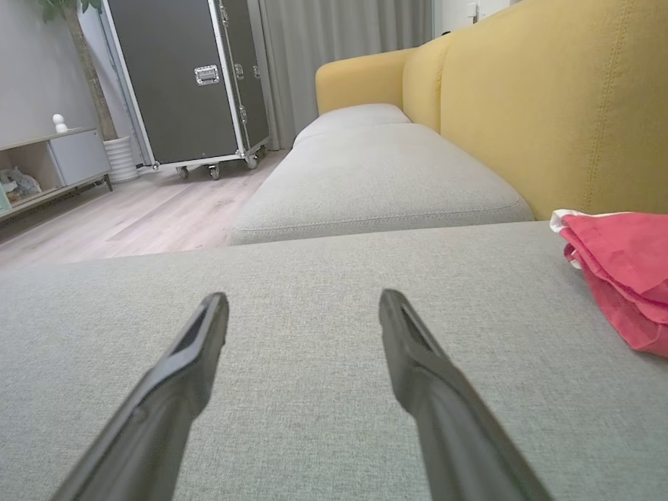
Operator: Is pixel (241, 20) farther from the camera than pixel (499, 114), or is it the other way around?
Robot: pixel (241, 20)
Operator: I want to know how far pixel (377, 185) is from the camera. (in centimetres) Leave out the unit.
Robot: 74.3
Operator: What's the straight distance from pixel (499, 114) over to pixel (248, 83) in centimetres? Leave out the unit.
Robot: 245.6
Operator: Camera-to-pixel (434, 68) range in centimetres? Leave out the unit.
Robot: 161.9
